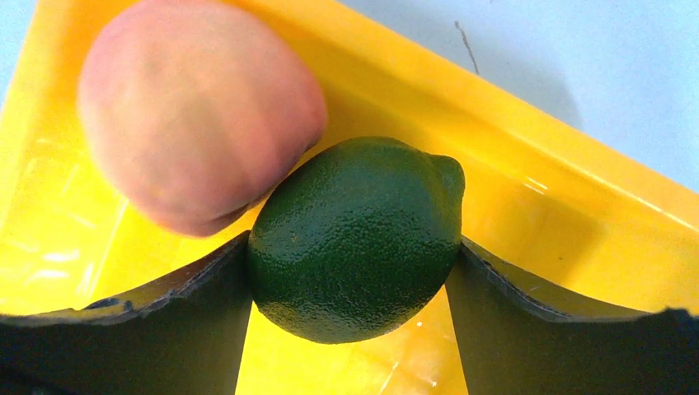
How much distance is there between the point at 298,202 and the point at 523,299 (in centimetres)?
6.7

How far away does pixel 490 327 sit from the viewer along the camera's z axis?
0.096 metres

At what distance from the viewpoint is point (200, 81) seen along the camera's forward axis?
0.097m

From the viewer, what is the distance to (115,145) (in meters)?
0.101

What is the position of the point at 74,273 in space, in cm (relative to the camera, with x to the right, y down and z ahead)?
(-14.2, 3.8, 17.9)

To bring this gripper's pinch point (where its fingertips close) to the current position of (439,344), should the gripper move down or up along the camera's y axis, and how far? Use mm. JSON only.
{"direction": "down", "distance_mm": 59}

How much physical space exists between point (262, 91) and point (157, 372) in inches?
2.83

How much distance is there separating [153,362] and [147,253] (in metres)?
0.125

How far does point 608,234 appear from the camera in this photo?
0.553 feet

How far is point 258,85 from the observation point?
98mm

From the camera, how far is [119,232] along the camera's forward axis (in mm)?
174

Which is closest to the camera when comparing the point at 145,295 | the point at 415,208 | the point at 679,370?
the point at 679,370

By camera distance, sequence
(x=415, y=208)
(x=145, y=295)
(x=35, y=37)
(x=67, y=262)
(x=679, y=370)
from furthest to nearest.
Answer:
(x=67, y=262)
(x=35, y=37)
(x=415, y=208)
(x=145, y=295)
(x=679, y=370)

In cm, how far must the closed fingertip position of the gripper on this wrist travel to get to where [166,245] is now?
9.5

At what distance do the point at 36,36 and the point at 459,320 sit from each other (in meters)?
0.216

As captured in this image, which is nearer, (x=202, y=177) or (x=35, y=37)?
(x=202, y=177)

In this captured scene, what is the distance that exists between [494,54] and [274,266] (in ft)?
0.444

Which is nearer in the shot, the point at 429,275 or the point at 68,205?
the point at 429,275

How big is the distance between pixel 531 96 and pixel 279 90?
124 millimetres

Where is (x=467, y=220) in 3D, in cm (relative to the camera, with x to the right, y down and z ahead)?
(5.6, 1.0, 17.1)

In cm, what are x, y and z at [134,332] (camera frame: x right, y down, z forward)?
(-3.9, 2.4, 6.2)

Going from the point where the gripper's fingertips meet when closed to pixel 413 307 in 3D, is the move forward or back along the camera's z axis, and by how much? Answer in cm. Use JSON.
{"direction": "back", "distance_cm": 3.1}

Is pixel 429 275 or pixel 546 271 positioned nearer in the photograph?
pixel 429 275

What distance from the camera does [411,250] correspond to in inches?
4.35

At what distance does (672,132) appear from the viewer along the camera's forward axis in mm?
166

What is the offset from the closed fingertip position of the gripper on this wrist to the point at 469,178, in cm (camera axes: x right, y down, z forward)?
(5.6, -2.7, 1.8)

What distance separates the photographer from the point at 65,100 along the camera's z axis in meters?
0.164
